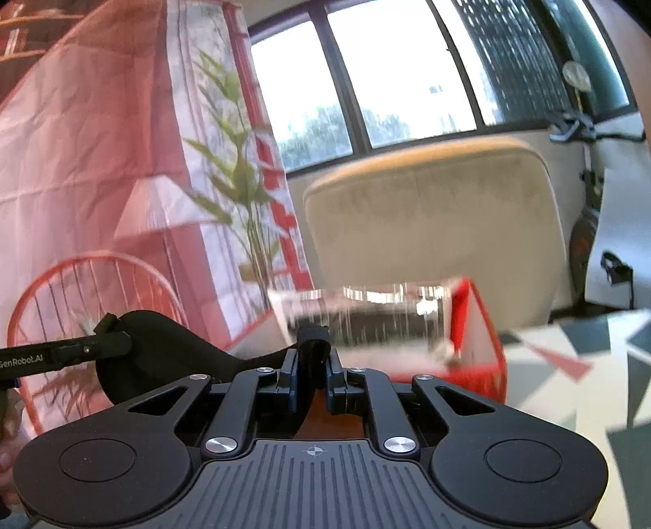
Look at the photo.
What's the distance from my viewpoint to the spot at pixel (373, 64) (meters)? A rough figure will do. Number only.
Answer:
1.50
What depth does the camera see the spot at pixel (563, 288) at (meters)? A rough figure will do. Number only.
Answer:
1.24
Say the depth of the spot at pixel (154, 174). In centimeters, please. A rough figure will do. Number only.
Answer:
59
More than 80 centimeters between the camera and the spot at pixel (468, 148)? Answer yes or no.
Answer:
No
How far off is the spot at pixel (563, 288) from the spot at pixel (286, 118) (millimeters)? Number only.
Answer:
2009
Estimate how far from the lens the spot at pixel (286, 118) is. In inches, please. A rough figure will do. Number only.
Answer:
72
